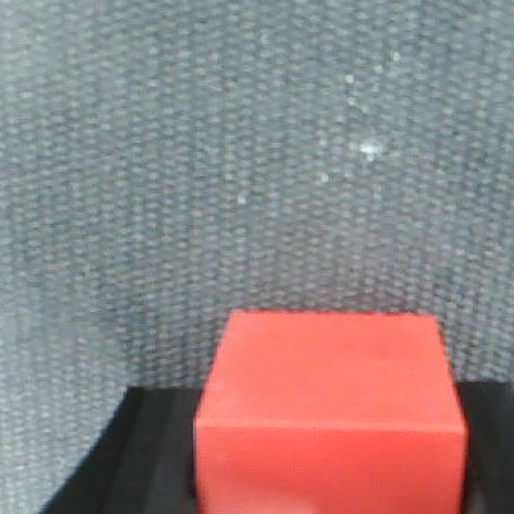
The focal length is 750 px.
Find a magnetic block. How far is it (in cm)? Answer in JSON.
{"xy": [332, 431], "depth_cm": 10.0}
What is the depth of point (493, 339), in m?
0.134
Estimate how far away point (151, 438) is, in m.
0.104
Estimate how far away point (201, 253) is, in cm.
13.1
